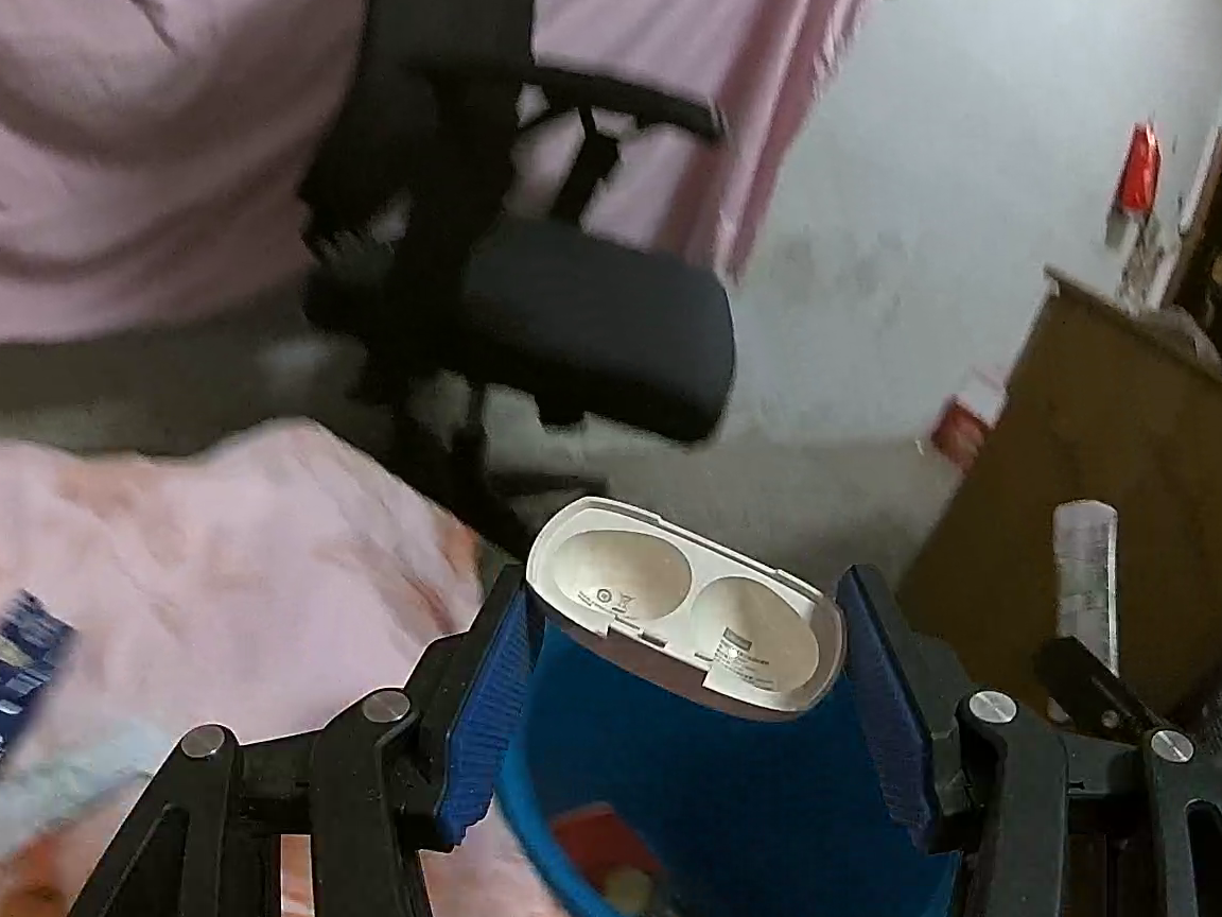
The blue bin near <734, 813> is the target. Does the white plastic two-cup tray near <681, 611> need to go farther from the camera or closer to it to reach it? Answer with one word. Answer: Farther.
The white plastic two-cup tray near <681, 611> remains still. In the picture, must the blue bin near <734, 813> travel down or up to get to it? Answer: Up.
